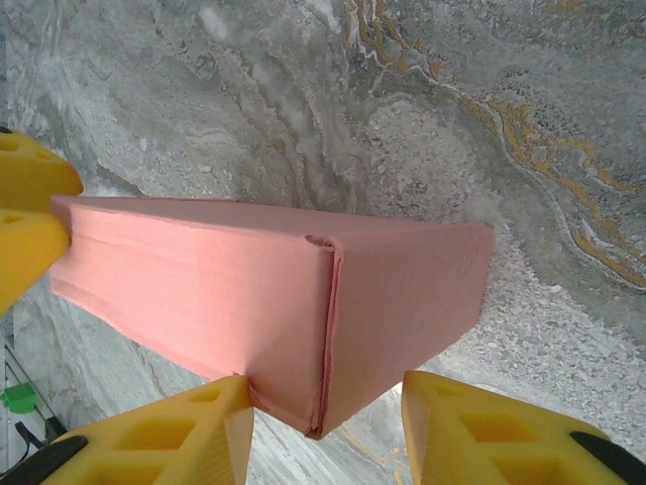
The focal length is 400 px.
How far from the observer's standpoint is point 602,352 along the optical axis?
134 mm

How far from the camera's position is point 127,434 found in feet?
0.22

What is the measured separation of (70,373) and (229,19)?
43.9cm

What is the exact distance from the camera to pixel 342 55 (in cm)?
18.8

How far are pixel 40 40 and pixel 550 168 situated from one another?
0.52m

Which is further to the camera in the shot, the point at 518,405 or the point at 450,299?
the point at 450,299

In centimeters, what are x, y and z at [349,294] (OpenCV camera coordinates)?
(0.5, 1.1, 8.1)

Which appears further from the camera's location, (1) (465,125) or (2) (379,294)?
(1) (465,125)

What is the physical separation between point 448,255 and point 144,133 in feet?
0.89

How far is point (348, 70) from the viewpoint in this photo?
18.7 cm

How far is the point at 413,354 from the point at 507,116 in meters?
0.10

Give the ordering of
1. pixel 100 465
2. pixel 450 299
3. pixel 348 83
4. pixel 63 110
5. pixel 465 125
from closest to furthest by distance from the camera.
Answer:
pixel 100 465, pixel 450 299, pixel 465 125, pixel 348 83, pixel 63 110

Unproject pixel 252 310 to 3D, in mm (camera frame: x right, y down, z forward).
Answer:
(-16, 15, 89)

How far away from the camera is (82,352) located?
1.409 ft

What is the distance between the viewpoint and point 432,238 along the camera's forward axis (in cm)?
11.1

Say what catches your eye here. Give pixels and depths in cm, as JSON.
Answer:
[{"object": "box", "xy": [252, 283], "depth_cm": 8.8}]

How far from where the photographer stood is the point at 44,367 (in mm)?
519

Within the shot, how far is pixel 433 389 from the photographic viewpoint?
80 millimetres
